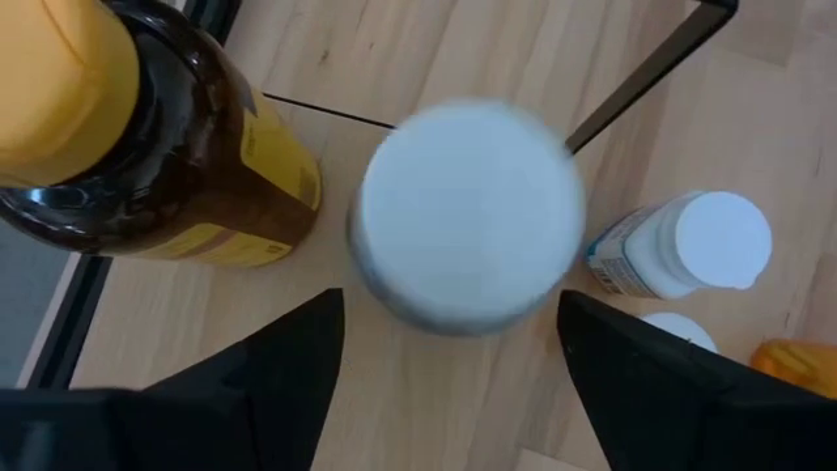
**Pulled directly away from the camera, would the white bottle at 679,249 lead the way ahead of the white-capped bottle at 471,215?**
yes

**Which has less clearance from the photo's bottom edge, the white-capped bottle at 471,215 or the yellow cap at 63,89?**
the white-capped bottle

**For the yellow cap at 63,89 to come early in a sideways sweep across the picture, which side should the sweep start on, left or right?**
left

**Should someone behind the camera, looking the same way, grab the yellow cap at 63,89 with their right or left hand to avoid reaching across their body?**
left

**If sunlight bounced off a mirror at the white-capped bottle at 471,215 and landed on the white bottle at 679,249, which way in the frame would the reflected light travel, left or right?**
right

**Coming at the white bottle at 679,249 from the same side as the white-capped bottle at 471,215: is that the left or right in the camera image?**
left

